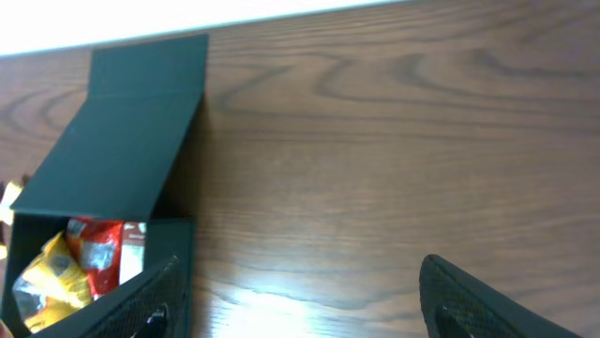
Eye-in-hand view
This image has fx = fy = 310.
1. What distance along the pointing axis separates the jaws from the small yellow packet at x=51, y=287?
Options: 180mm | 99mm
180mm
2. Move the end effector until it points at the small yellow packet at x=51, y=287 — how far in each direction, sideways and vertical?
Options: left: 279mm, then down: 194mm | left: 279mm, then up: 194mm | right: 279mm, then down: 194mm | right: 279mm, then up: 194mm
left: 279mm, then down: 194mm
